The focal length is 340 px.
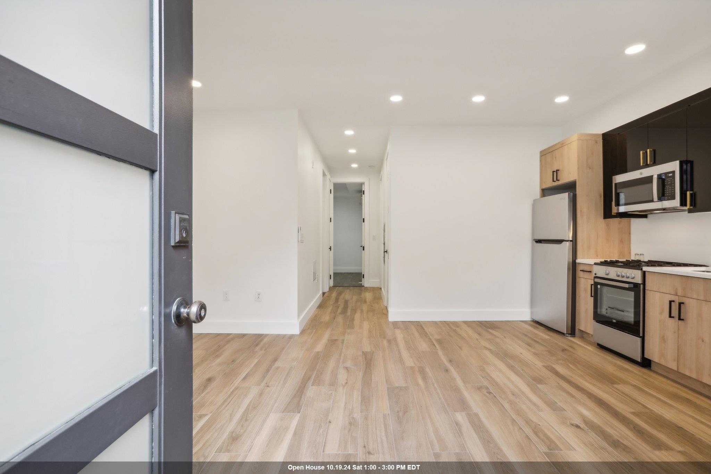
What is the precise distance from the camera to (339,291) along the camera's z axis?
262 inches

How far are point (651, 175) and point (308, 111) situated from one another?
340cm

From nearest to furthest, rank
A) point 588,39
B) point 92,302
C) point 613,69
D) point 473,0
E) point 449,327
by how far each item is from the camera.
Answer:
point 92,302 → point 473,0 → point 588,39 → point 613,69 → point 449,327

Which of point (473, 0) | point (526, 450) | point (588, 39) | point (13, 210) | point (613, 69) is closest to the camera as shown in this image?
point (13, 210)

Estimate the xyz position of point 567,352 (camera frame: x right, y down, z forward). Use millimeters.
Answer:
(2001, 1086, 3211)

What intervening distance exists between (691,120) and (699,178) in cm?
46

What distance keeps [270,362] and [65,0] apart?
2.88 meters

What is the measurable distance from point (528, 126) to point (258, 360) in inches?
168

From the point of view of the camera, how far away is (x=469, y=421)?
2023 millimetres

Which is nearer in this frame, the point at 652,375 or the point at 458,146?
the point at 652,375

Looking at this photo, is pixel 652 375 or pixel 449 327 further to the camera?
pixel 449 327

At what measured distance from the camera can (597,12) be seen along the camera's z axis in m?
2.21

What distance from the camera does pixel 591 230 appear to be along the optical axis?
366cm

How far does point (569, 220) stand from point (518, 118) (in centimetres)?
139

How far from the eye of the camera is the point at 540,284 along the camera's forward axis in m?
4.16

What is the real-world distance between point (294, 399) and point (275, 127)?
2891 millimetres

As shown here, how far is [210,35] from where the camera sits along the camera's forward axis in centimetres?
247

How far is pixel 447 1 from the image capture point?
2.13 metres

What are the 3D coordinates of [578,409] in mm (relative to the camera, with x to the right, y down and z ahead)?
(1409, 1092, 2152)

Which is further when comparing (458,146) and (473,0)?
(458,146)

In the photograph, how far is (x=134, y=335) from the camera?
0.63 meters

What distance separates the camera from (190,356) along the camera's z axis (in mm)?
806

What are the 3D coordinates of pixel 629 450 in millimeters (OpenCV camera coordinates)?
(1410, 1097, 1753)
